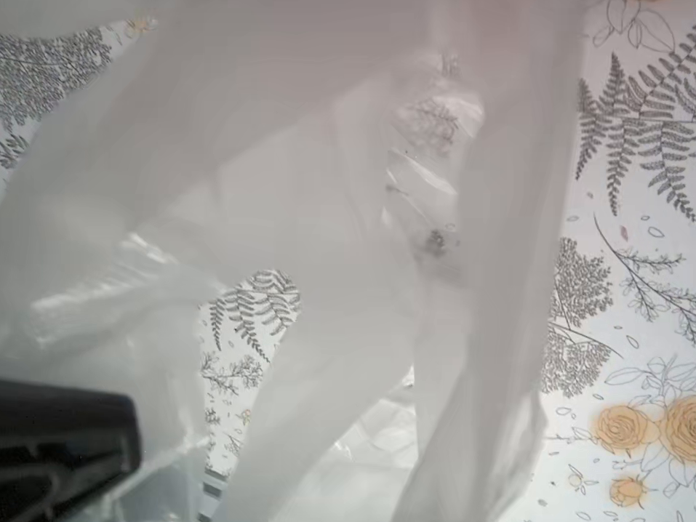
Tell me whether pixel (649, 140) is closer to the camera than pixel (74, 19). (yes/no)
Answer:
yes
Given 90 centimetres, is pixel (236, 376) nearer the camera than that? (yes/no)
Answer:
yes
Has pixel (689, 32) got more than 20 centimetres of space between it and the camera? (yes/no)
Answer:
yes
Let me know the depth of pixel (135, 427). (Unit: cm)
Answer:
10.2 centimetres
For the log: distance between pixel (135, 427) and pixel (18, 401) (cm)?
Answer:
2.1 centimetres
